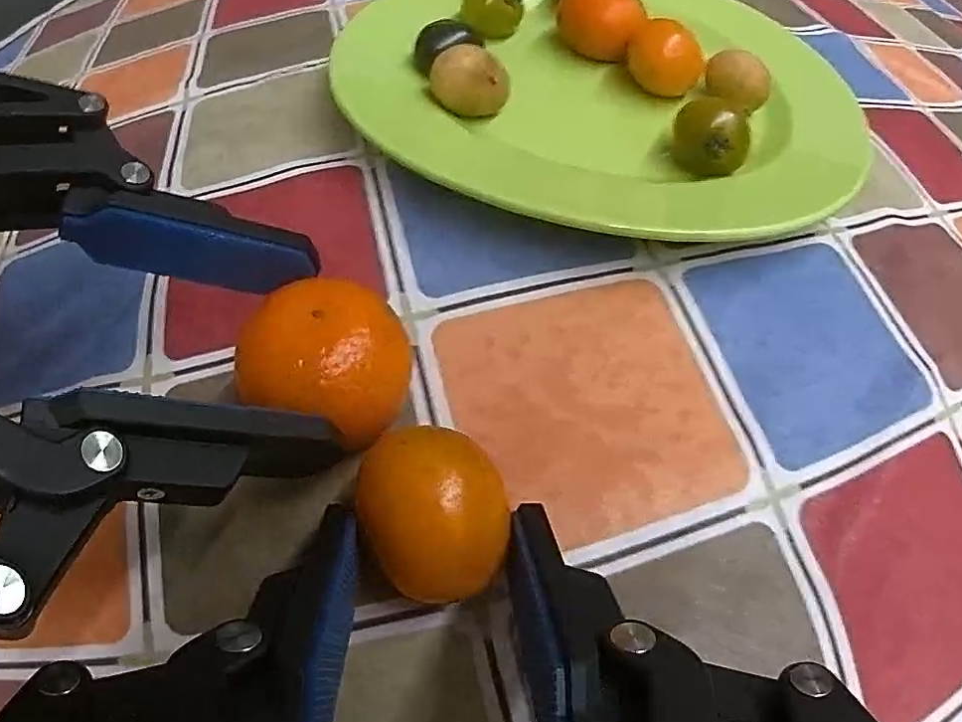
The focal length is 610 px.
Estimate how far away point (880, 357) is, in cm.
15.0
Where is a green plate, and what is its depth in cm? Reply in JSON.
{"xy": [575, 148], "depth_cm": 19.9}
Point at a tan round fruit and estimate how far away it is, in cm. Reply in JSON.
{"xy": [471, 82], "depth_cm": 19.4}
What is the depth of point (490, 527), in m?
0.111
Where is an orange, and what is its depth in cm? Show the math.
Location: (432, 498)
Edge pixels: (402, 430), (468, 595)
Span in pixels = sqrt((468 - 402)^2 + (595 - 430)^2) = 178 px
Actual span: about 3.4 cm
Distance = focal length * actual span / span in pixels = 610 * 3.4 / 178 = 11.7 cm
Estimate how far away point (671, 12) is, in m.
0.253
